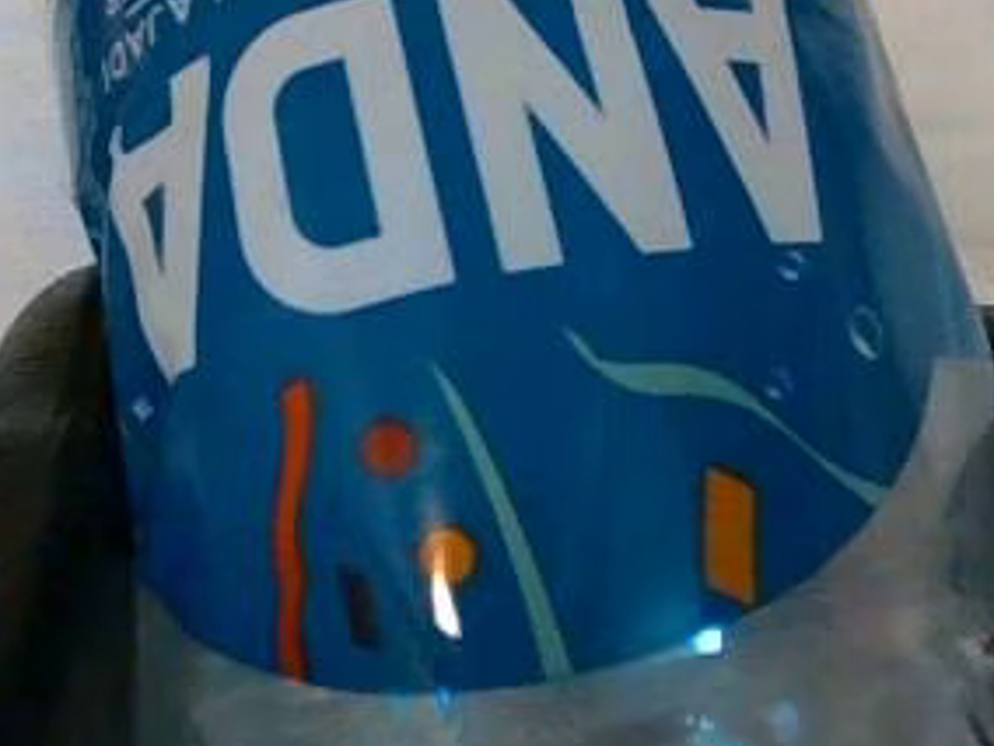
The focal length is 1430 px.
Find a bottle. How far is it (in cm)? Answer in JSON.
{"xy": [596, 590], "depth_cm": 6.7}
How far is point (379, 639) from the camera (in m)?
0.07
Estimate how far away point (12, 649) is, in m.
0.07
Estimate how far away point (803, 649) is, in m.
0.07
